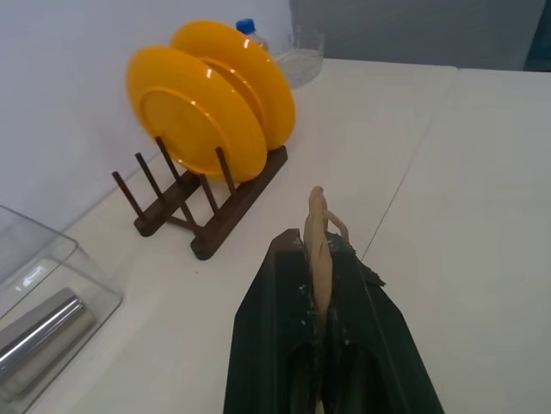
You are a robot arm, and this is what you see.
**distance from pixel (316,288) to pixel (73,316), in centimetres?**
35 cm

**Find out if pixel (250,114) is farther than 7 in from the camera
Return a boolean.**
true

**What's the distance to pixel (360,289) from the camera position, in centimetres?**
7 cm

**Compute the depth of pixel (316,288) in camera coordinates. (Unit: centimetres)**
7 cm

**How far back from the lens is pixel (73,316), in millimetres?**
336 mm

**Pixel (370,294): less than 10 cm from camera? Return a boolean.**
true

